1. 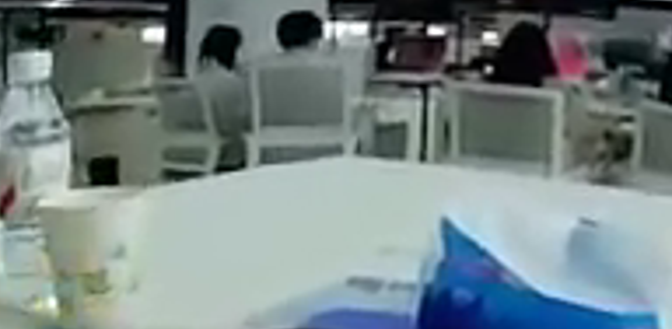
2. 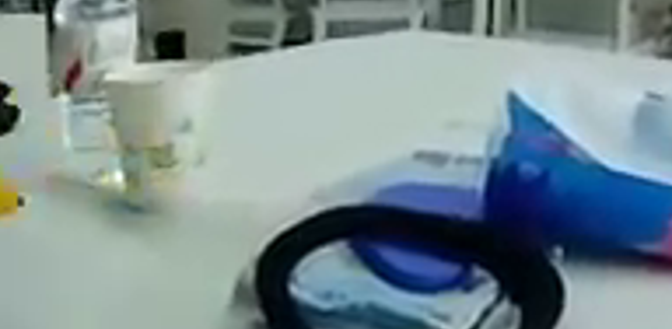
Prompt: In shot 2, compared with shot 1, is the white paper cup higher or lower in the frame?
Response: Higher.

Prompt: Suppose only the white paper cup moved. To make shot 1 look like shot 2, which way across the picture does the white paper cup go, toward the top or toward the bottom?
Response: Toward the top.

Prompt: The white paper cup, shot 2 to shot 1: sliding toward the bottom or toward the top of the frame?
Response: Toward the bottom.

